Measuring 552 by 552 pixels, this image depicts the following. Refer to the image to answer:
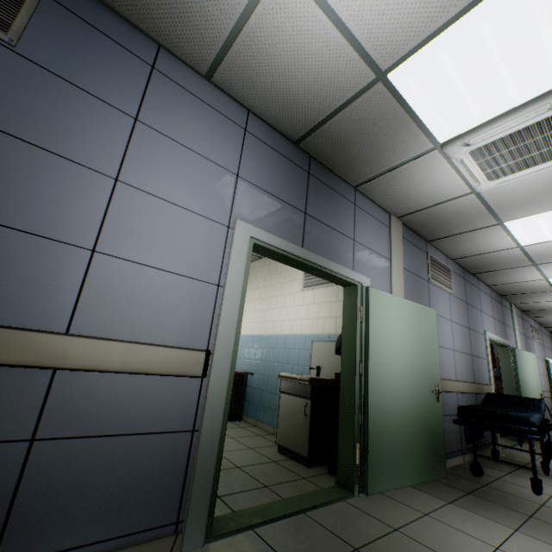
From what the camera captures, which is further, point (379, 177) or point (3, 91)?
point (379, 177)

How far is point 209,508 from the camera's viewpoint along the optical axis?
68.6 inches

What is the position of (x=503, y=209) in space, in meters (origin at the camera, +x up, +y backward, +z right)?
(0.86, -3.54, 2.91)

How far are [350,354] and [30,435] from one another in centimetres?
261

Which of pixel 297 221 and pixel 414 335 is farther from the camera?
pixel 414 335

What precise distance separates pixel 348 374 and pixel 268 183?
7.01 feet

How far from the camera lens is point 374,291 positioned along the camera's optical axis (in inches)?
125

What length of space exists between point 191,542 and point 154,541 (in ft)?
0.74

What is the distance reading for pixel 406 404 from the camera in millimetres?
3123

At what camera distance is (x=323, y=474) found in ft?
9.93

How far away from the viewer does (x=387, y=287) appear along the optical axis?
3.60m

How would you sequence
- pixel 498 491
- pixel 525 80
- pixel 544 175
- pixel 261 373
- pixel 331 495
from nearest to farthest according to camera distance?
pixel 525 80 < pixel 331 495 < pixel 544 175 < pixel 498 491 < pixel 261 373

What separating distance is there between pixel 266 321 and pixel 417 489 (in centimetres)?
336

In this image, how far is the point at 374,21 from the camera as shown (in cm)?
179

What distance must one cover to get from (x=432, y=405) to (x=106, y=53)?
4610 millimetres

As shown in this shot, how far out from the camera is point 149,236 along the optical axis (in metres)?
1.82

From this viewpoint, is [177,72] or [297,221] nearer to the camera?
[177,72]

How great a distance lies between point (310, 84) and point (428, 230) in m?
3.01

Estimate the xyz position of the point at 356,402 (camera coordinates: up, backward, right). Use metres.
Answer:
(-1.30, -2.83, 0.83)

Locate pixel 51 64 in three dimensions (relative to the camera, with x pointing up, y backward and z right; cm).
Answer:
(125, -163, -133)

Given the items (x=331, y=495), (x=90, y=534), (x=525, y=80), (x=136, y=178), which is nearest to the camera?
(x=90, y=534)

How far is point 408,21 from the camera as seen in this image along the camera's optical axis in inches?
69.8

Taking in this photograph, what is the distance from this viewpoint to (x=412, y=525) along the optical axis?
86.4 inches
